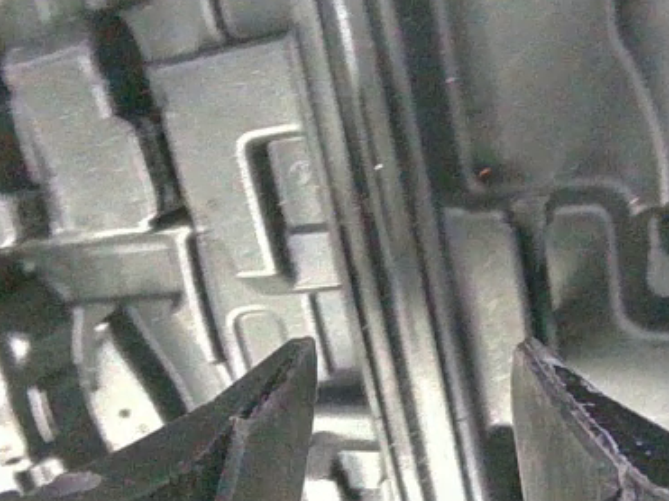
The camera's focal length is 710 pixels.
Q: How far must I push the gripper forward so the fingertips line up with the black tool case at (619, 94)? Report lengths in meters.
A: ~0.024 meters
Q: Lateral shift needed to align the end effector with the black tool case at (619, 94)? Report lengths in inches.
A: 1.5 inches right
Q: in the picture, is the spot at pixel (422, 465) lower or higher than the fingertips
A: lower
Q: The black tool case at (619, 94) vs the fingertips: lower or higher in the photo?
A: higher
